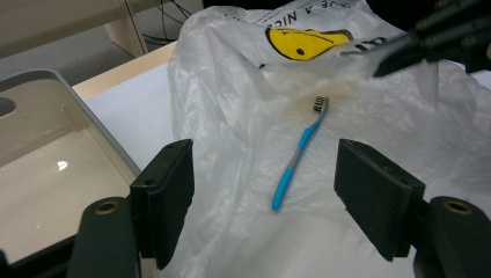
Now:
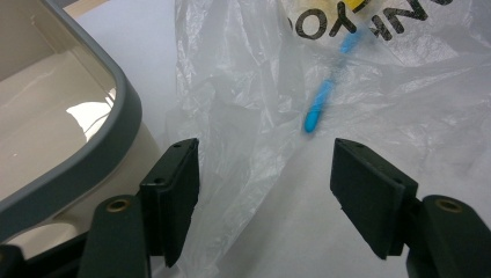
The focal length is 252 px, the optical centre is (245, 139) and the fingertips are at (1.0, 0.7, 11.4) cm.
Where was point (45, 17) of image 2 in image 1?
[71, 105]
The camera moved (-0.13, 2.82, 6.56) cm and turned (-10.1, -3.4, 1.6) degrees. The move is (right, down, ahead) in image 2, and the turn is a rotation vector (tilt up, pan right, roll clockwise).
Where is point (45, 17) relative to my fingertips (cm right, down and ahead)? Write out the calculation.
In image 1: (71, 105)
Lens distortion: small
With the camera's turn undone = (71, 105) rotated by (10.1, 3.4, -1.6) degrees = (85, 65)
Disparity in y = 65 - 17 = 48 px
Pixels from centre = 65 - 139 = -74 px
Depth = (focal length * move down - pixels from centre * move ahead) / disparity = (252 * 2.82 - (-74) * 6.56) / 48 = (710.64 - (-485.44)) / 48 = 1196.08 / 48 = 24.9 cm
Right of the camera ~ -19.9 cm
Down from the camera ~ -12.2 cm
Offset = (right, down, depth) - fingertips = (-19.9, -12.2, 24.9) - (1.0, 0.7, 11.4) = (-20.9, -12.9, 13.5) cm
If I closed now, would that point be between the fingertips? no
